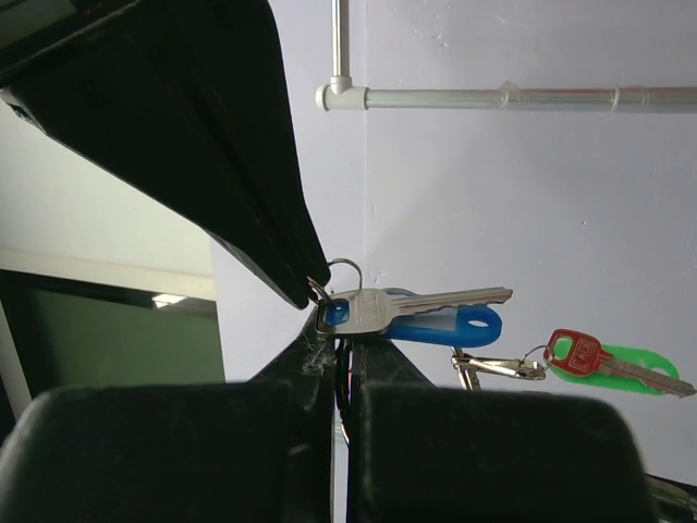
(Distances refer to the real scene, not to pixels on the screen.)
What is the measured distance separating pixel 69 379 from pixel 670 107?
5.680ft

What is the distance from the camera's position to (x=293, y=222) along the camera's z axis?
0.108 metres

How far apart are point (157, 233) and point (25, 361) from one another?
88.9cm

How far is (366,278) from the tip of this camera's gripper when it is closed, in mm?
659

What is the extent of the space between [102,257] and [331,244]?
29.09 inches

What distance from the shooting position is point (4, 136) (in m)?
1.135

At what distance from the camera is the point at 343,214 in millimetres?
783

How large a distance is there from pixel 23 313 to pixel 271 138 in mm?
1683

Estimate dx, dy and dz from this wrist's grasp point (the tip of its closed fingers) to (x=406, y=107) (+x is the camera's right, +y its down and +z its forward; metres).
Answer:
(0.067, -0.192, 0.326)

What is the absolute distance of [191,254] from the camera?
3.468 ft

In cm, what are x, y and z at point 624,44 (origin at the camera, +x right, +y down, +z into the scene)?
(36.4, -28.9, 55.6)

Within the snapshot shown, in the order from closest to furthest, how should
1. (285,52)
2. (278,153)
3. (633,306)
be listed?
(278,153) < (633,306) < (285,52)

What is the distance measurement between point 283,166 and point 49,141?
1.271m

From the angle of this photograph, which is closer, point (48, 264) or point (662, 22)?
point (662, 22)

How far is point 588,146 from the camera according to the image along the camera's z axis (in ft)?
2.001

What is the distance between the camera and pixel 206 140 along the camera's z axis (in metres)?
0.087

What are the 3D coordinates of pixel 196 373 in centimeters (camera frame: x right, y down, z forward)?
(-43.4, 31.2, 121.0)

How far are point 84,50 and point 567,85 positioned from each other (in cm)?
66.7

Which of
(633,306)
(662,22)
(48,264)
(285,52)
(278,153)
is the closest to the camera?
(278,153)

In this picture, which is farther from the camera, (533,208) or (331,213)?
(331,213)

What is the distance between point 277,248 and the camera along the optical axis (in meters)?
0.108

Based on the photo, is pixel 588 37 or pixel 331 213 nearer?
pixel 588 37

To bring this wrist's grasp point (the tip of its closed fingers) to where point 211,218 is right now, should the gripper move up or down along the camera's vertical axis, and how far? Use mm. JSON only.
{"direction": "up", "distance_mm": 27}

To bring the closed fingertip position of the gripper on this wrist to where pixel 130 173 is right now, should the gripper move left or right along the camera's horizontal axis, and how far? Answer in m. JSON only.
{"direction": "left", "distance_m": 0.041}

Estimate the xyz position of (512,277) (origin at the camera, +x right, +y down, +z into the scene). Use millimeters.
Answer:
(272, 23, 708)

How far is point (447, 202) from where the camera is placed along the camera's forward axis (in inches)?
27.88

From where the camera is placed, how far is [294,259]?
0.113 m
